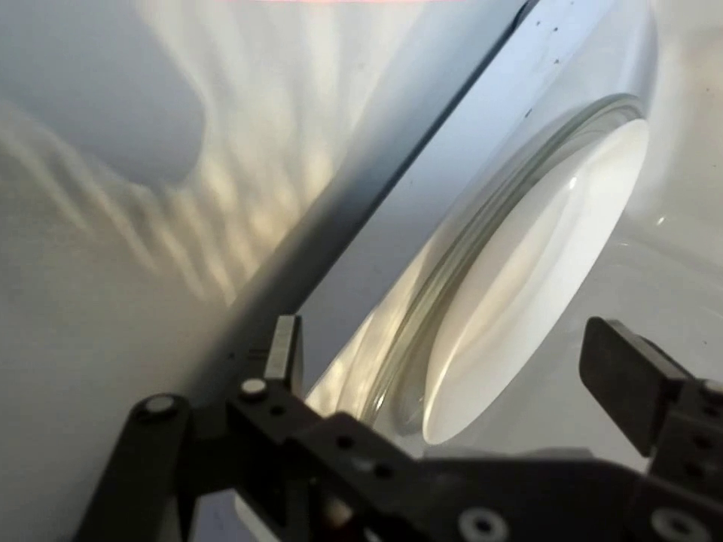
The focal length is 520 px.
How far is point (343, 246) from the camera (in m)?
0.236
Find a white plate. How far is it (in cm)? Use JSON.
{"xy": [491, 337], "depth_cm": 29.2}
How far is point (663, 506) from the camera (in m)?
0.072
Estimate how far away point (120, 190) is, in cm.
14.1
